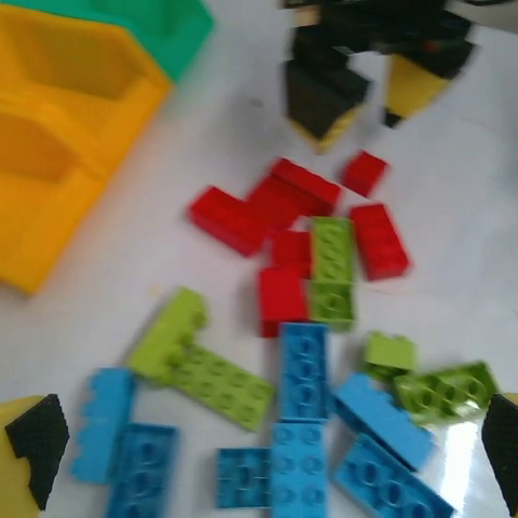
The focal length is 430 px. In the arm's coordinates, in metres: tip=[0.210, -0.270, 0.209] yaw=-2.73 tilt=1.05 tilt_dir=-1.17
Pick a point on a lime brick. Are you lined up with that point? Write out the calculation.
Lime brick: pixel (231, 391)
Where the gripper would land if lowered straight down: (264, 495)
Offset right in the image ≈ -0.021 m
Offset up in the image ≈ 0.062 m
Image right, in the arm's axes = (cos(yaw), sin(yaw)) = (cos(-2.73), sin(-2.73)) = (-0.916, -0.400)
Image up, in the arm's axes = (-sin(yaw), cos(yaw)) = (0.400, -0.916)
Move = offset right × image right + offset up × image up = -0.021 × (-0.916, -0.400) + 0.062 × (0.400, -0.916) = (0.044, -0.048) m
New position = tip + move = (0.210, -0.270) + (0.044, -0.048) = (0.254, -0.318) m
Length of the move = √(0.044² + (-0.048)²) = 0.065 m
Lined up (within 0.02 m)? 0.065 ≥ 0.02, so no
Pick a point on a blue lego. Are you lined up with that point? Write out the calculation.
Blue lego: pixel (367, 410)
Where the gripper would land if lowered straight down: (264, 495)
Offset right in the image ≈ 0.062 m
Offset up in the image ≈ 0.044 m
Image right, in the arm's axes = (cos(yaw), sin(yaw)) = (cos(-2.73), sin(-2.73)) = (-0.916, -0.400)
Image up, in the arm's axes = (-sin(yaw), cos(yaw)) = (0.400, -0.916)
Move = offset right × image right + offset up × image up = 0.062 × (-0.916, -0.400) + 0.044 × (0.400, -0.916) = (-0.039, -0.065) m
New position = tip + move = (0.210, -0.270) + (-0.039, -0.065) = (0.171, -0.335) m
Length of the move = √((-0.039)² + (-0.065)²) = 0.076 m
Lined up (within 0.02 m)? 0.076 ≥ 0.02, so no
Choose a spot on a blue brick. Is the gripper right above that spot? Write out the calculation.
Blue brick: pixel (106, 412)
Where the gripper would land if lowered straight down: (264, 495)
Offset right in the image ≈ -0.093 m
Offset up in the image ≈ 0.041 m
Image right, in the arm's axes = (cos(yaw), sin(yaw)) = (cos(-2.73), sin(-2.73)) = (-0.916, -0.400)
Image up, in the arm's axes = (-sin(yaw), cos(yaw)) = (0.400, -0.916)
Move = offset right × image right + offset up × image up = -0.093 × (-0.916, -0.400) + 0.041 × (0.400, -0.916) = (0.102, 0.000) m
New position = tip + move = (0.210, -0.270) + (0.102, 0.000) = (0.312, -0.270) m
Length of the move = √(0.102² + 0.000²) = 0.102 m
Lined up (within 0.02 m)? 0.102 ≥ 0.02, so no
